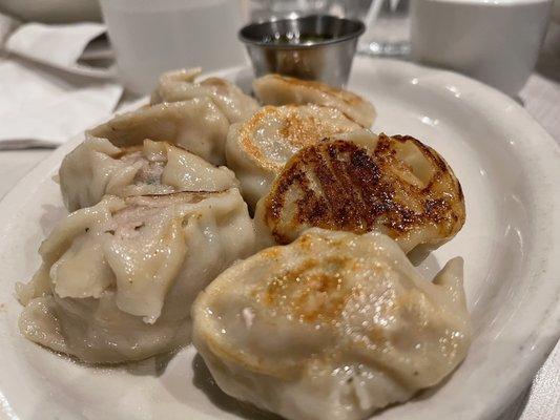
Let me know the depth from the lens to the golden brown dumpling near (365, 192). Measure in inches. 10.6 in.
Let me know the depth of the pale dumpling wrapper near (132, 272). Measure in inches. 9.9 in.
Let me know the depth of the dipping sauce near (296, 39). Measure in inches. 16.1 in.
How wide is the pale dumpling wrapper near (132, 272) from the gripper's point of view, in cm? 5.0 cm.
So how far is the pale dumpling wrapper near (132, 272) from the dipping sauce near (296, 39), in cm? 19.3 cm.
